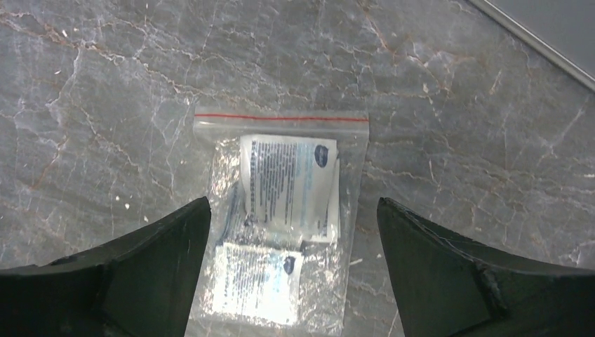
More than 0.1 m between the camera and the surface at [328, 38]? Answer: Yes.
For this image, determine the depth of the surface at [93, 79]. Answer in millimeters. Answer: 170 mm.
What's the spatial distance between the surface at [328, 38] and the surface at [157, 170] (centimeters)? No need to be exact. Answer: 12 cm.
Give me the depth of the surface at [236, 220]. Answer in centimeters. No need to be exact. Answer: 17 cm.
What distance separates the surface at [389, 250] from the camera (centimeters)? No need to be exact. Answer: 13 cm.
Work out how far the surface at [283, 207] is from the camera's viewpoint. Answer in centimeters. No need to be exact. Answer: 16 cm.
